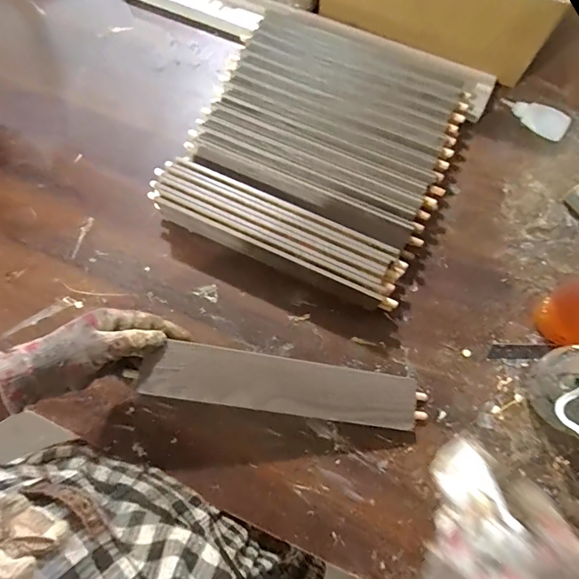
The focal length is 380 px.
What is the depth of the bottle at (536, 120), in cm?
51.2
